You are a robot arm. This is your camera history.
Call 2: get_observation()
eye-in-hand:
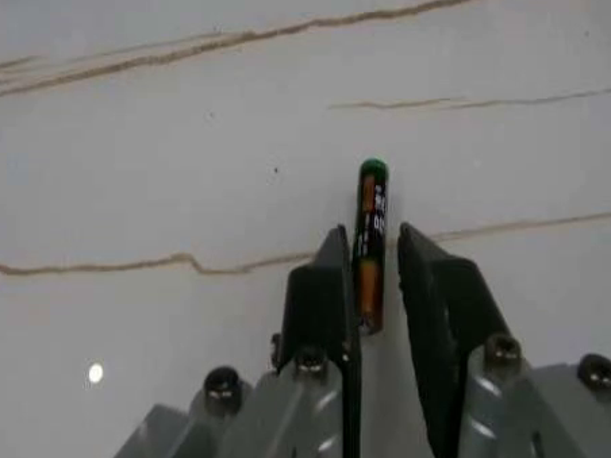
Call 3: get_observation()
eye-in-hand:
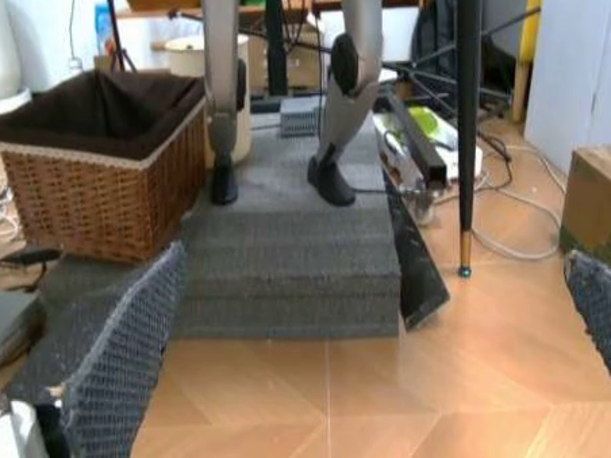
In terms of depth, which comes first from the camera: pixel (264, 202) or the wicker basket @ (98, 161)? wicker basket @ (98, 161)
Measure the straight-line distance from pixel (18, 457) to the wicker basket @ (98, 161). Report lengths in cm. 87.7
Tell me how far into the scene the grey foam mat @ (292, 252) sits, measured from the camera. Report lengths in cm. 92.7
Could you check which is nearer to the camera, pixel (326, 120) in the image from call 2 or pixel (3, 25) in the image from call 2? pixel (326, 120) in the image from call 2
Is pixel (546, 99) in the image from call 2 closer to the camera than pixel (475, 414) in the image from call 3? Yes
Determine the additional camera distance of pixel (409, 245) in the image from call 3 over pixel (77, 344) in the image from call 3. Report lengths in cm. 91.3
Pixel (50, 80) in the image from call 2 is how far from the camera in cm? 18.1
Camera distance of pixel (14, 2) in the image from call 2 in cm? 21.9
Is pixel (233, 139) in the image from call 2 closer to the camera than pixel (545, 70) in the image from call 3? Yes
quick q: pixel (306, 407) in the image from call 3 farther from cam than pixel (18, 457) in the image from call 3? Yes
